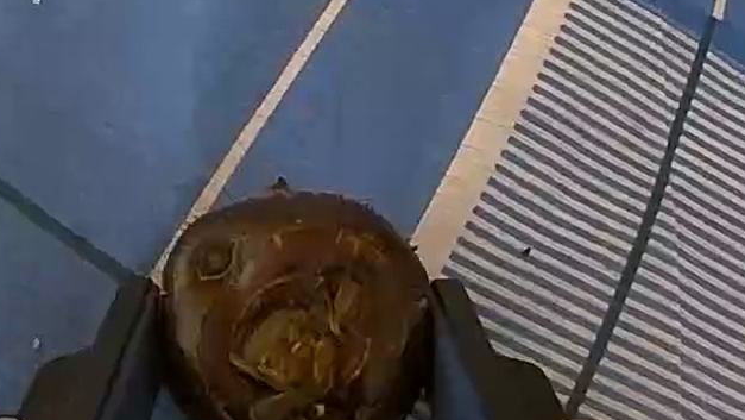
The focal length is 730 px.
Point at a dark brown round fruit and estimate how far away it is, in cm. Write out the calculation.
Position in the image: (298, 336)
Edge pixels: (177, 358), (430, 308)
Size in pixels = sqrt((430 - 177)^2 + (358 - 308)^2) = 258 px
True size: about 3.9 cm
Depth = focal length * true size / size in pixels = 730 * 3.9 / 258 = 11.0 cm
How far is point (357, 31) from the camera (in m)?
0.149
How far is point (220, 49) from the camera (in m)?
0.147
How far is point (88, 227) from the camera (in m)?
0.130
